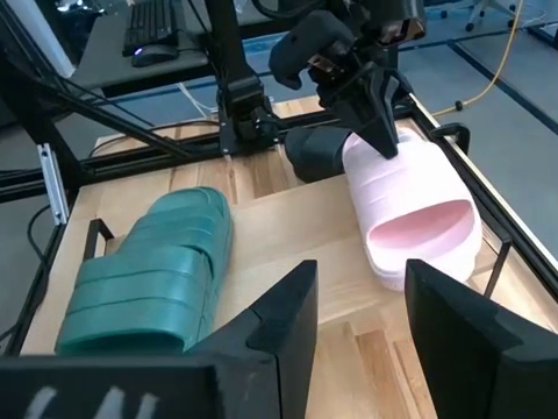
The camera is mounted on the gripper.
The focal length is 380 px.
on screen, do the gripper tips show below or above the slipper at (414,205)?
The gripper tips appear below the slipper at (414,205) in the photo.
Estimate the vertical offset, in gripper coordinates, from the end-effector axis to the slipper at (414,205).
It's 2.1 inches down.
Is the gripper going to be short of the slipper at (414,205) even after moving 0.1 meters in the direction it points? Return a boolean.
True
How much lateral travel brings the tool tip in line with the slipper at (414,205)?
Something like 2.4 inches to the right.
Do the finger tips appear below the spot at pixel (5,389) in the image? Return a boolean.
False.
